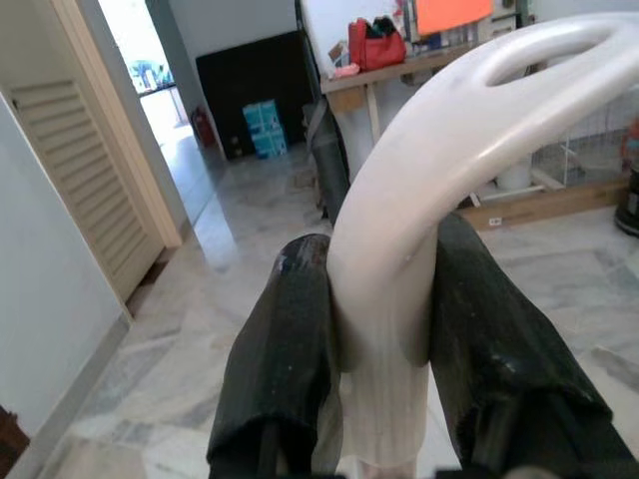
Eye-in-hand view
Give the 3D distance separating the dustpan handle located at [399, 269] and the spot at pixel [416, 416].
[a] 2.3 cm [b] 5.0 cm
[b] 5.0 cm
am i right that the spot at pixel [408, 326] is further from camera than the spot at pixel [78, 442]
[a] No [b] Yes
[a] No
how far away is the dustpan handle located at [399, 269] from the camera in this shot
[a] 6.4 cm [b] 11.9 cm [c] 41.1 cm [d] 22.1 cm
[a] 6.4 cm
